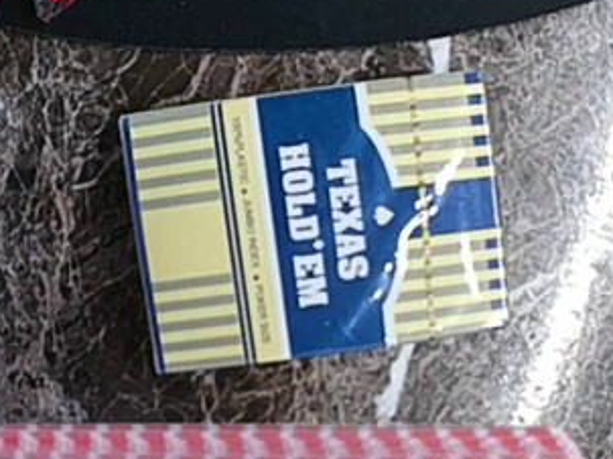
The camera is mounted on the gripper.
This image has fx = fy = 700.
How wide does the blue-and-yellow card box measure?
A: 2.4in
B: 3.5in
B
In this picture, how far from the camera is the blue-and-yellow card box?
A: 6.6in
B: 3.4in
C: 12.6in
D: 24.2in
A
